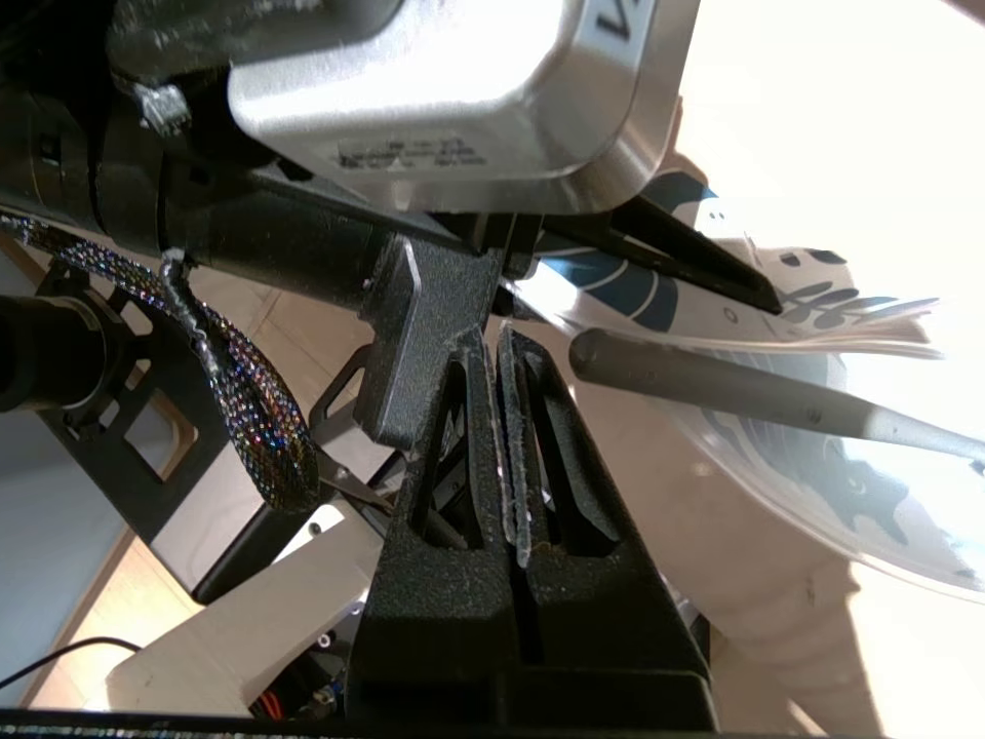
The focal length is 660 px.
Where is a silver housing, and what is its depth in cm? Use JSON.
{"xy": [494, 111], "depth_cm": 5.9}
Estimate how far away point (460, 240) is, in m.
0.134
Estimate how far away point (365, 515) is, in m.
0.490
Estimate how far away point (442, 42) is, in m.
0.060
